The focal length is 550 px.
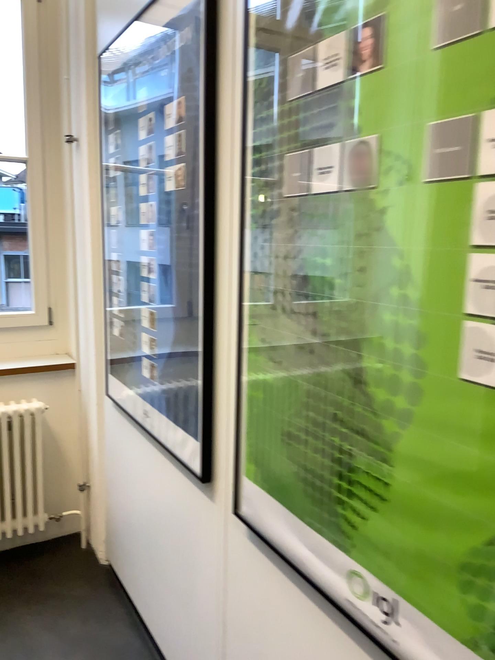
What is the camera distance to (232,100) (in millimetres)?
1219

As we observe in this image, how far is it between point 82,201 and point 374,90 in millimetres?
1537

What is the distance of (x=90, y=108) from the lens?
6.90 ft

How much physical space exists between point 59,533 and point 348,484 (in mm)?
2204

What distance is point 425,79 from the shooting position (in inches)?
28.8

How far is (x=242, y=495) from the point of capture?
4.25 ft

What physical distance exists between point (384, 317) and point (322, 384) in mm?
198

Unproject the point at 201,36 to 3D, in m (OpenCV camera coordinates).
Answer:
(-0.11, -0.69, 1.33)

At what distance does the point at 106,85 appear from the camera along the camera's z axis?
1918mm

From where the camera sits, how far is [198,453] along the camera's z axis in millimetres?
1488

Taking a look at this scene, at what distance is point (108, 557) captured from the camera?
2.47 m

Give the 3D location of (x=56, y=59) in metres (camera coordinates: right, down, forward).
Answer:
(-0.88, -1.22, 2.54)

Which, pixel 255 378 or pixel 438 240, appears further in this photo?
pixel 255 378

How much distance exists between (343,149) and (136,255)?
1.04 m

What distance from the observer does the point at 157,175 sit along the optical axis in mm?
1600

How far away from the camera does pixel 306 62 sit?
3.12 ft

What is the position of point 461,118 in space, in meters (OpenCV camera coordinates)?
(0.27, -0.26, 0.69)

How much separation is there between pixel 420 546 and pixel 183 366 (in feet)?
2.82

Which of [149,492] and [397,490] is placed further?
[149,492]

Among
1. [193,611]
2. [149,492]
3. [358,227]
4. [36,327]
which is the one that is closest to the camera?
[358,227]

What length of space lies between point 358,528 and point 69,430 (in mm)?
2042

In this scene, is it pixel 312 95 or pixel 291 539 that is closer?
pixel 312 95

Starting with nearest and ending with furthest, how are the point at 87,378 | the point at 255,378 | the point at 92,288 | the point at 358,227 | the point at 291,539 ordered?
the point at 358,227
the point at 291,539
the point at 255,378
the point at 92,288
the point at 87,378
